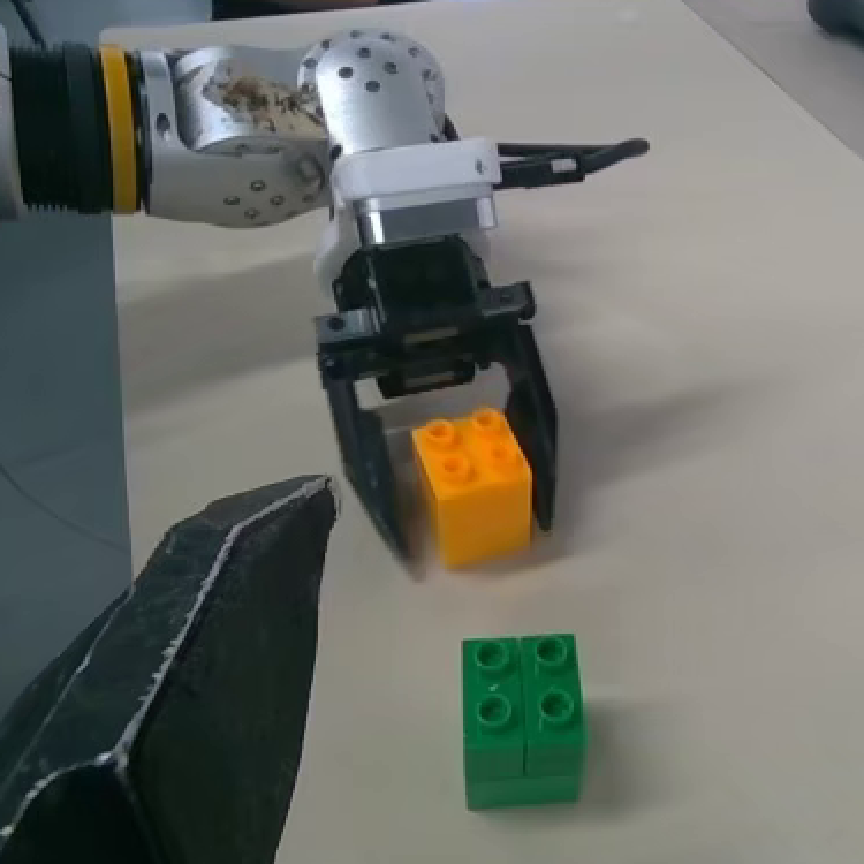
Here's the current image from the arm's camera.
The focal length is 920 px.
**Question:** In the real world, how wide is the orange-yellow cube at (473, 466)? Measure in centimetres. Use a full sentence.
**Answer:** The width of the orange-yellow cube at (473, 466) is 3.5 cm.

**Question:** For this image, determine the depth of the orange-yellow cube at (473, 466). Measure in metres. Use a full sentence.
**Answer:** The orange-yellow cube at (473, 466) sits 0.286 m from the camera.

